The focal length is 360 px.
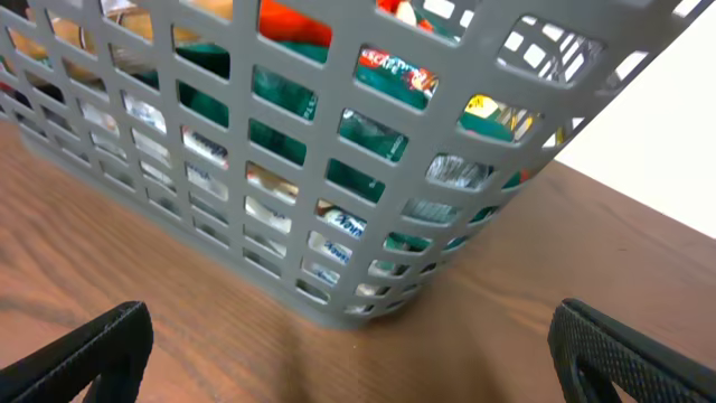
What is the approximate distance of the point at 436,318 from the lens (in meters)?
0.282

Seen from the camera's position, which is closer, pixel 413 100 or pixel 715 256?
pixel 413 100

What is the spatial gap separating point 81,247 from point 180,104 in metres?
0.153

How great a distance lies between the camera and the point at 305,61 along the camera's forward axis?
0.118 m

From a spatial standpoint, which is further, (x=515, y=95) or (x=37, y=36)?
(x=37, y=36)

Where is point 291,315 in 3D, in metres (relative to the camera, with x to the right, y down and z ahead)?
(-0.043, 0.079, 0.249)

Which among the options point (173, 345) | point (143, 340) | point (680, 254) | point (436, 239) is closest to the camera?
point (143, 340)

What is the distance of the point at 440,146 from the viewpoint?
12.0 centimetres

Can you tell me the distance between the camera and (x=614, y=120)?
498 millimetres

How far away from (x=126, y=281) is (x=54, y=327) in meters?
0.042

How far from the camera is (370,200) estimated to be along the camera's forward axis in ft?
0.494

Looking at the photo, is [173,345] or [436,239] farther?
[173,345]

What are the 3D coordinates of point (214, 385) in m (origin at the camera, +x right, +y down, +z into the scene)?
(-0.080, 0.105, 0.204)

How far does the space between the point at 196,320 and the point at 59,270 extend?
9.0 centimetres

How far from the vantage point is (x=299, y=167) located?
15.2 centimetres

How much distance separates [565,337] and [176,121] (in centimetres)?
16.6

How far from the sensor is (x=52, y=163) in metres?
0.276

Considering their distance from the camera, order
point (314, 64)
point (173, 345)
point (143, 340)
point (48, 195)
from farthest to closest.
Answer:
1. point (48, 195)
2. point (173, 345)
3. point (314, 64)
4. point (143, 340)

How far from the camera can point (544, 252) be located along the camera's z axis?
1.254 feet

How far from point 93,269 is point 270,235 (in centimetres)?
12.9

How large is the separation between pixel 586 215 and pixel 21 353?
0.549 metres

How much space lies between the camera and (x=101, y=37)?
0.149 m

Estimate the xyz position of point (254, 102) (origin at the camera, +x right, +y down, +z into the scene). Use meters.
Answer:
(-0.038, -0.037, 0.137)
